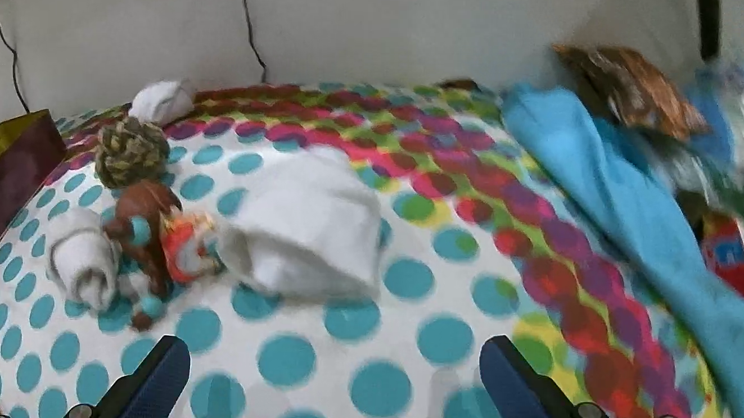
[request] Which side of the knitted brown-green ball, right or left, should a spoon go if it must sit between the knitted brown-green ball and the brown snack packet near (609,76) in the picture?
[reply] right
[request] Which way, left or right, should the view swing so the shot moves off the brown snack packet near (609,76) and onto the knitted brown-green ball?
[reply] left
[request] Suppose I mirror this picture across its vertical axis. Would the blue cloth near (603,170) then appear on the right or left?
[reply] left
[request] When a scanner sweeps this picture from top to bottom, does it reach the knitted brown-green ball earlier than the brown snack packet near (609,76)?
[reply] no
